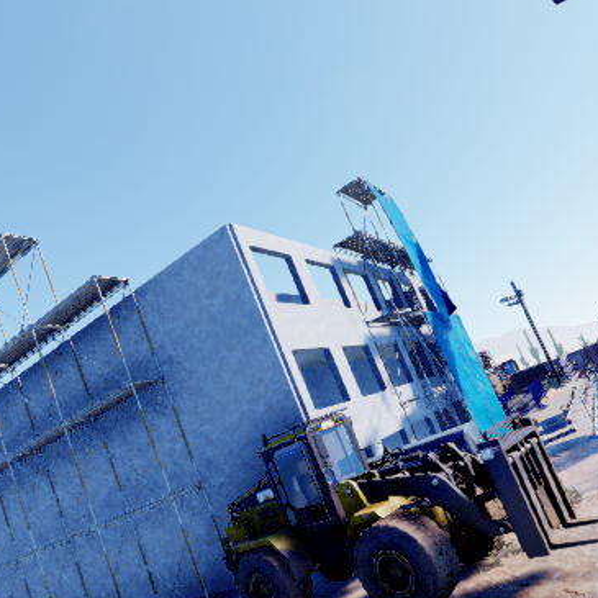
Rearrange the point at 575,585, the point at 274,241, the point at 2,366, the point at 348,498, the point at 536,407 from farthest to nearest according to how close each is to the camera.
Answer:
1. the point at 536,407
2. the point at 2,366
3. the point at 274,241
4. the point at 348,498
5. the point at 575,585

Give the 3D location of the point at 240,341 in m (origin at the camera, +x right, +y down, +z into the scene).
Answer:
(-2.02, 1.56, 17.75)

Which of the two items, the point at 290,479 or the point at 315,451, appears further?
the point at 290,479

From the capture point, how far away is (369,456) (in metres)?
19.0

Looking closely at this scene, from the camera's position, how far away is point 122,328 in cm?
2054

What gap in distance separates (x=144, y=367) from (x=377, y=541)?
505 inches

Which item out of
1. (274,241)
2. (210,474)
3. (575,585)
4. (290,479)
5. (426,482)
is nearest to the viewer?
(575,585)

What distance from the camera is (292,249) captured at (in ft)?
70.7

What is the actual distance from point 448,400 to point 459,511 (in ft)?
69.3

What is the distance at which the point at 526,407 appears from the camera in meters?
39.9

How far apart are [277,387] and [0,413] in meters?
15.7

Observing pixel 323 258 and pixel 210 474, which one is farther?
pixel 323 258

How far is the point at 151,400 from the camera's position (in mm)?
19636

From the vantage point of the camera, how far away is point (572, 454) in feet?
61.3

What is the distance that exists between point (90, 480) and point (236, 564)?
10973 mm

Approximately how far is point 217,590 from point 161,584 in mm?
2777

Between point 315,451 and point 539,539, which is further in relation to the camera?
point 315,451

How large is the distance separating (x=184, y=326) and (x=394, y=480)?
10855 mm

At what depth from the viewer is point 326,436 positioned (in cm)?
1677

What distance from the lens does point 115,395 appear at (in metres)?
17.6

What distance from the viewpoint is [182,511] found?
18.6m

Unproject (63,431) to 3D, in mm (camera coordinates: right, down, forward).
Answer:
(-9480, 5410, 20346)

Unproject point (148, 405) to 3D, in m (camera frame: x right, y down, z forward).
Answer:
(-5.82, 4.19, 19.70)
